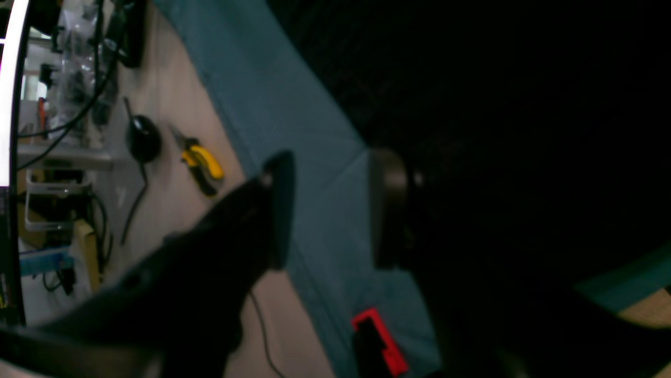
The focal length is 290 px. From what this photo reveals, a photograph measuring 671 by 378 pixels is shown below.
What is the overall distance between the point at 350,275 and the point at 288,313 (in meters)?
0.109

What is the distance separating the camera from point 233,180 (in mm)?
385

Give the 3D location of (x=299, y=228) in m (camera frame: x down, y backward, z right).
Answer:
(0.039, -0.309, -0.045)

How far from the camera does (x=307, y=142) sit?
0.969 feet

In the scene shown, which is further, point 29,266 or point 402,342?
point 29,266

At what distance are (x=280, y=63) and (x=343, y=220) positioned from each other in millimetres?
185

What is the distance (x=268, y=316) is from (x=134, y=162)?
1.529ft

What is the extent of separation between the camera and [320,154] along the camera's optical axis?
28.6 cm

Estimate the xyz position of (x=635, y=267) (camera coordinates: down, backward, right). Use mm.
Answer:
(40, -150, 158)

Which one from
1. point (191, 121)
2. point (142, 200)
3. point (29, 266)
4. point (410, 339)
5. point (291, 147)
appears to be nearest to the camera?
point (410, 339)

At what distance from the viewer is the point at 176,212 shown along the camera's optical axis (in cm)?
50.2

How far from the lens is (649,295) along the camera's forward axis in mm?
147

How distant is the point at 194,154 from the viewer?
0.414 m

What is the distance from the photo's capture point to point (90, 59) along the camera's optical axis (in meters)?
0.660

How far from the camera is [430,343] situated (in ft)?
0.745

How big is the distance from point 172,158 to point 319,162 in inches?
13.56

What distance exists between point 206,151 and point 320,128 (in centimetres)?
21.1

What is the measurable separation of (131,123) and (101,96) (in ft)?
0.860

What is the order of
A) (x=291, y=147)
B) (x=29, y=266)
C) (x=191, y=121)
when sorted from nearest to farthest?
1. (x=291, y=147)
2. (x=191, y=121)
3. (x=29, y=266)

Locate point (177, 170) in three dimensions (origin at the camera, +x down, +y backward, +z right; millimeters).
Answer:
(-37, -485, -278)

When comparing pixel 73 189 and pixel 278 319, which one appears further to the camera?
pixel 73 189

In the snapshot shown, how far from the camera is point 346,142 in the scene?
26.5 centimetres

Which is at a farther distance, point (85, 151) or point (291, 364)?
point (85, 151)
